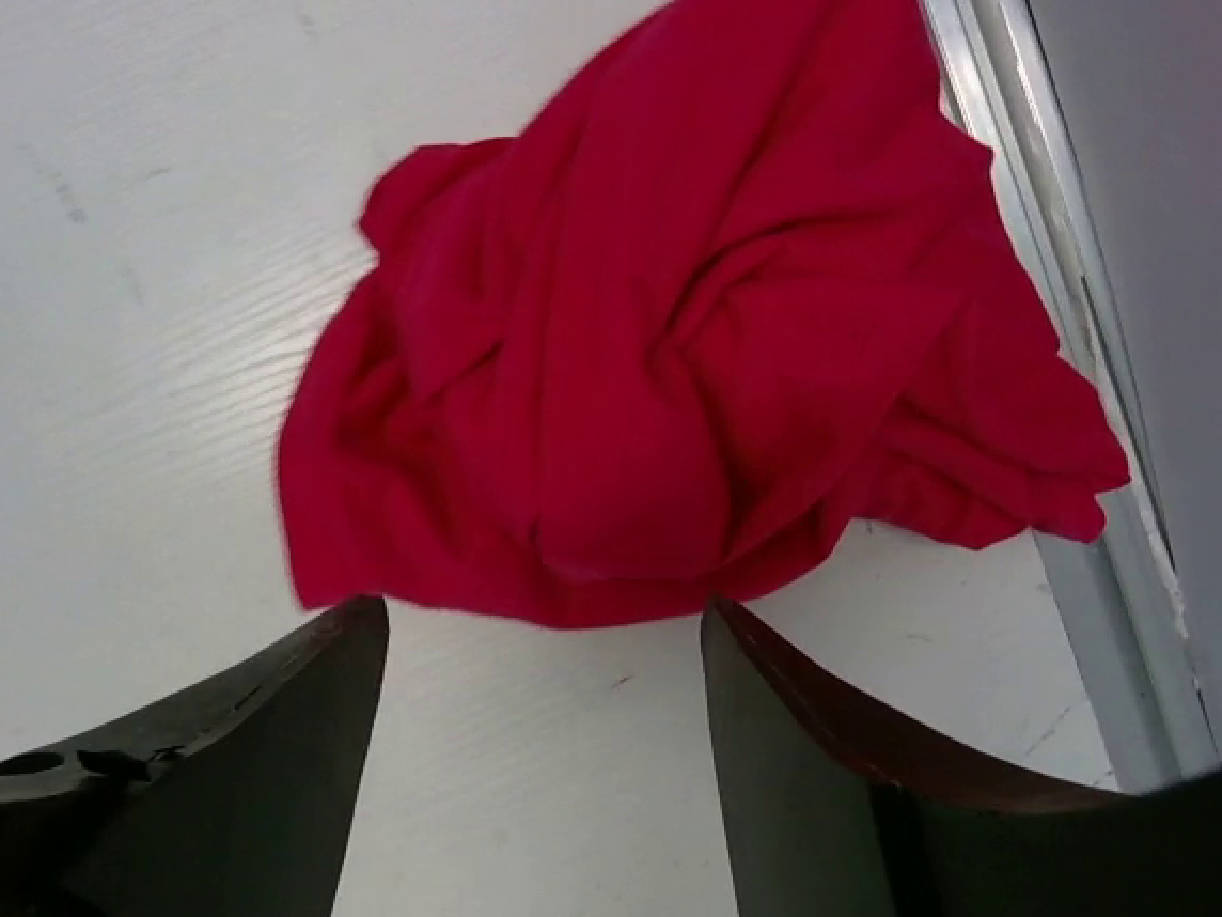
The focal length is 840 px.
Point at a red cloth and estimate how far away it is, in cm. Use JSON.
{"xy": [701, 321], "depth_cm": 24.5}
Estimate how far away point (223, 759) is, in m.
0.083
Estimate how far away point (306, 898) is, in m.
0.110
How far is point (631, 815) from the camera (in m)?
0.329
